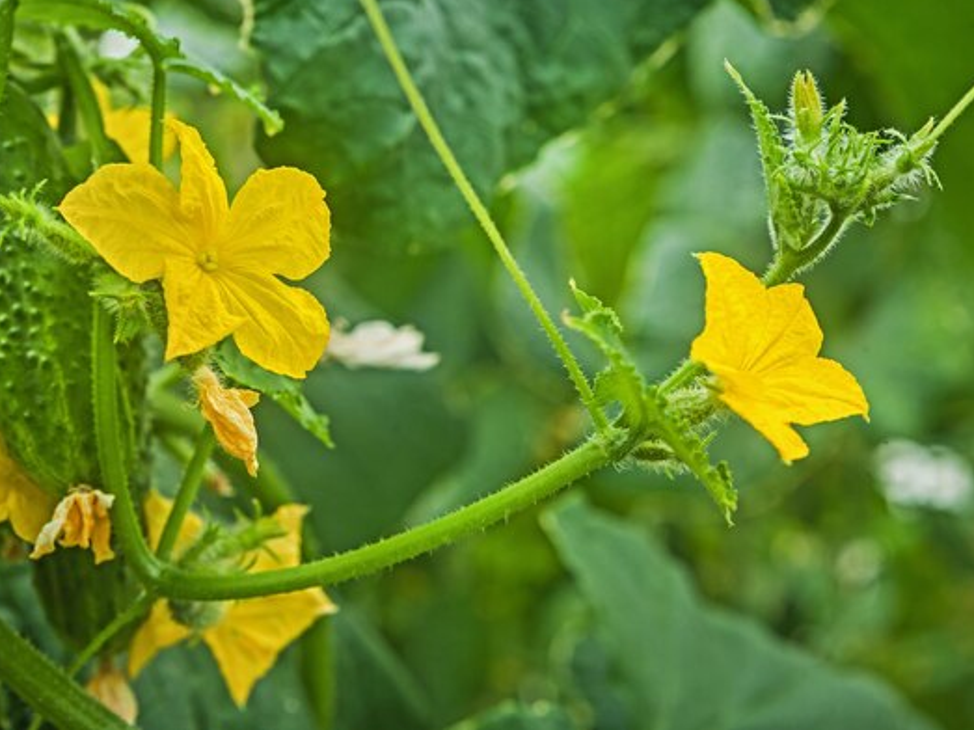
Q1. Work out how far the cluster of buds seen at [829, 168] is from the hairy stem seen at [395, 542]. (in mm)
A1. A string stretched from the cluster of buds seen at [829, 168] to the hairy stem seen at [395, 542] would measure 102 millimetres.

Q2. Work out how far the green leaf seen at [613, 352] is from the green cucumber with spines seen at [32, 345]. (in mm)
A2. A string stretched from the green leaf seen at [613, 352] to the green cucumber with spines seen at [32, 345] would measure 114 millimetres.

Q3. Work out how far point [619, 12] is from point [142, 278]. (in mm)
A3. A string stretched from point [619, 12] to point [142, 278] would measure 269 millimetres.

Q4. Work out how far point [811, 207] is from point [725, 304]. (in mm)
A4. A string stretched from point [811, 207] to point [725, 304] would measure 26 millimetres.

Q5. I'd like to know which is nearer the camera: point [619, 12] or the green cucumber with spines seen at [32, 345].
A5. Measured from the camera, the closer of point [619, 12] and the green cucumber with spines seen at [32, 345] is the green cucumber with spines seen at [32, 345].

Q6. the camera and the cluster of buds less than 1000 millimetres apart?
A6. Yep

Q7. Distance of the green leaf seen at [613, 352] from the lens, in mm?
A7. The camera sees the green leaf seen at [613, 352] at a depth of 451 millimetres.

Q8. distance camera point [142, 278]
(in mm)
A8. From the lens, point [142, 278] is about 465 millimetres away.

